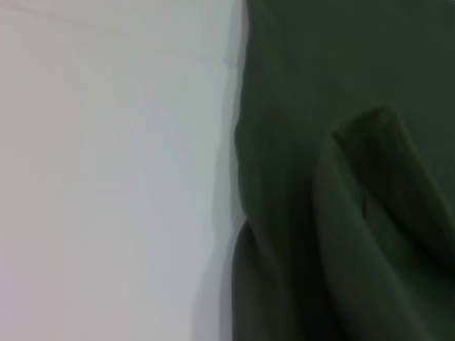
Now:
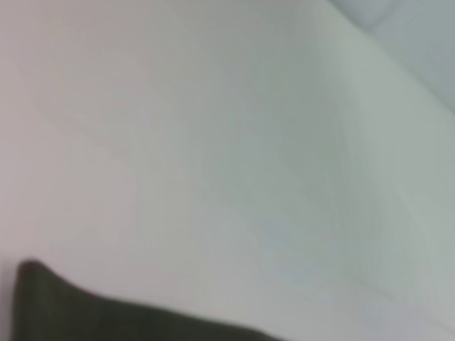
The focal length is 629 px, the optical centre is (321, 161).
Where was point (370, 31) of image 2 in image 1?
out of view
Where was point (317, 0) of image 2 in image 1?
out of view
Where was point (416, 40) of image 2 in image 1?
out of view
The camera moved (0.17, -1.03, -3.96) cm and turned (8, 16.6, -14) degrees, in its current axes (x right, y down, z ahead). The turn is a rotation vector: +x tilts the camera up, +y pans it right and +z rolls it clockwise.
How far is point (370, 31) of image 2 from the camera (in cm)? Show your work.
In image 1: out of view, so can't triangulate
Estimated depth ≈ 99.7 cm
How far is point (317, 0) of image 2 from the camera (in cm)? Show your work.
In image 1: out of view, so can't triangulate
Estimated depth ≈ 91.0 cm
